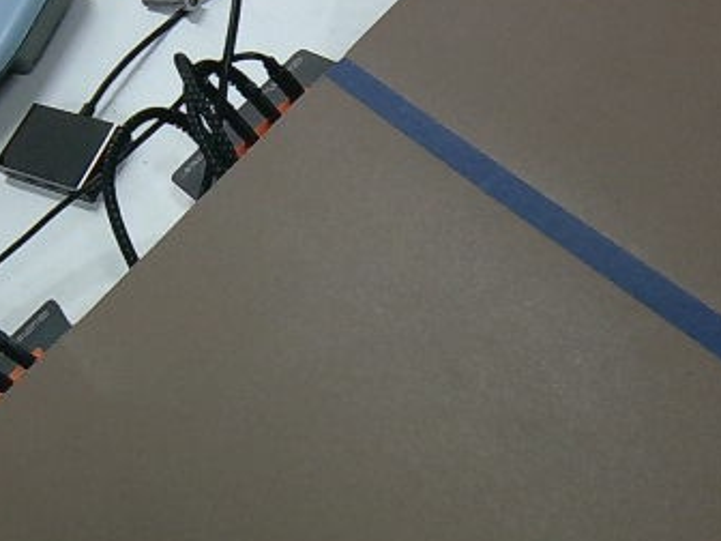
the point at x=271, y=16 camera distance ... 56 centimetres.
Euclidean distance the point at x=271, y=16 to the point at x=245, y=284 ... 26 centimetres.
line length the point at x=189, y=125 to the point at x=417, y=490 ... 20 centimetres.
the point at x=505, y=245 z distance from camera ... 31 centimetres.
